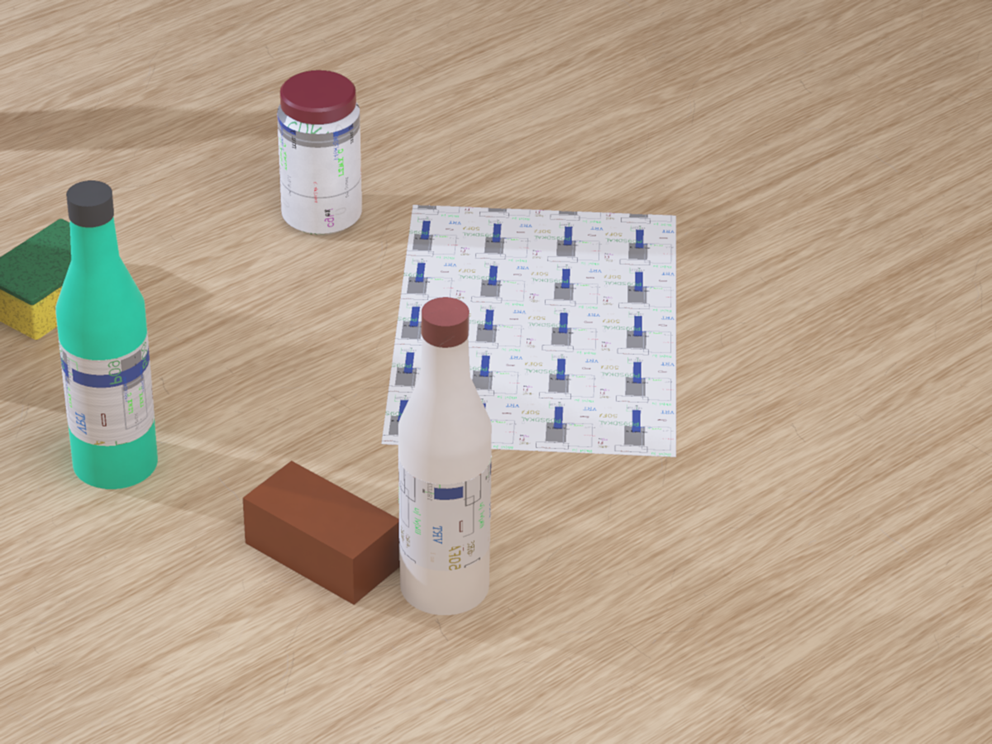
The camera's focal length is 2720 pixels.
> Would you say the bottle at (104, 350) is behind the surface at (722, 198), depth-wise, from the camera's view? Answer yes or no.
No.
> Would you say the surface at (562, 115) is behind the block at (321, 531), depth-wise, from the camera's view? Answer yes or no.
Yes.
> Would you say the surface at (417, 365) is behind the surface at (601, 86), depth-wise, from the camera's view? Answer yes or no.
No.
